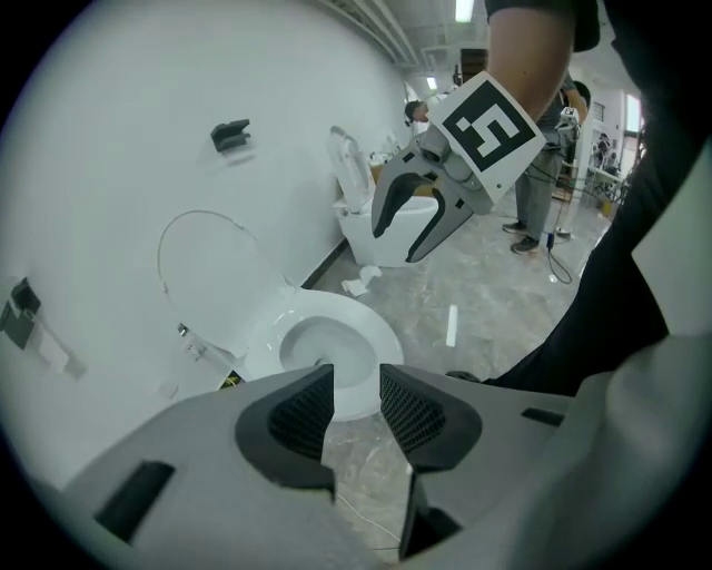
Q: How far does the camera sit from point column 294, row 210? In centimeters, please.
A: Depth: 103.0 centimeters.
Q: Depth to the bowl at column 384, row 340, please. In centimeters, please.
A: That's 43.4 centimeters.
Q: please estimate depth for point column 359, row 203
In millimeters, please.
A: I'd estimate 1010 millimeters.
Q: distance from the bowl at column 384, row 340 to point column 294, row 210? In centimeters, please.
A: About 99.8 centimeters apart.
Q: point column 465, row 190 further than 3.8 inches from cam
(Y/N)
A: Y
